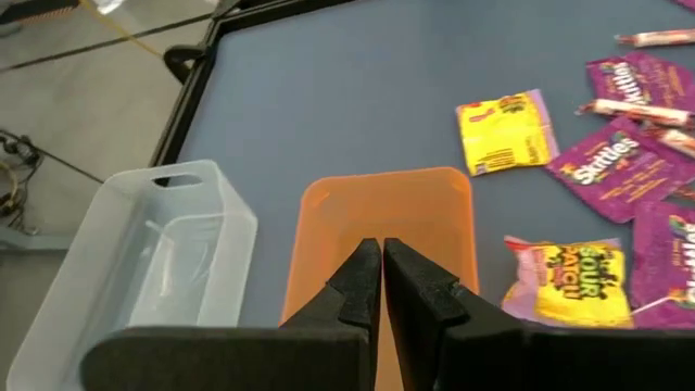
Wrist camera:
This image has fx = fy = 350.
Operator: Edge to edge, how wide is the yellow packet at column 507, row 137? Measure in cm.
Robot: 7.7 cm
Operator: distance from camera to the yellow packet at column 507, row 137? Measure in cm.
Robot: 31.5 cm
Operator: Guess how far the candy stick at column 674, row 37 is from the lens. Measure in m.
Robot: 0.318 m
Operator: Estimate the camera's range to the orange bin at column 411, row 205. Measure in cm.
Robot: 28.9 cm
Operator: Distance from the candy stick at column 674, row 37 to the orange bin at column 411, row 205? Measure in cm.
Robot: 29.1 cm
